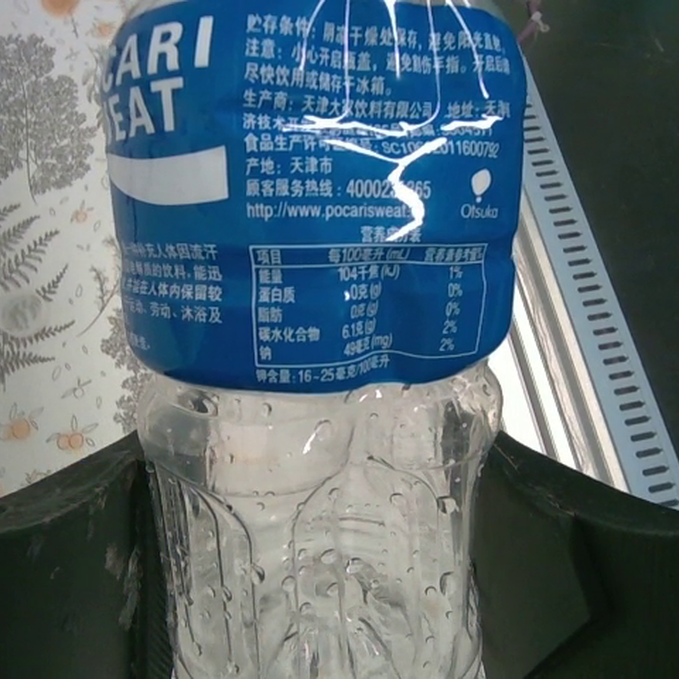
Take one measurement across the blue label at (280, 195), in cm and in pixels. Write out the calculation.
Real size ~ 5.5 cm
Edge pixels: (113, 195), (519, 195)
Size in the image = 519 - 113 = 406 px
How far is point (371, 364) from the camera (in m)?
0.071
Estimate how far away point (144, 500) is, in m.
0.100
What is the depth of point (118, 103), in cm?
7.1
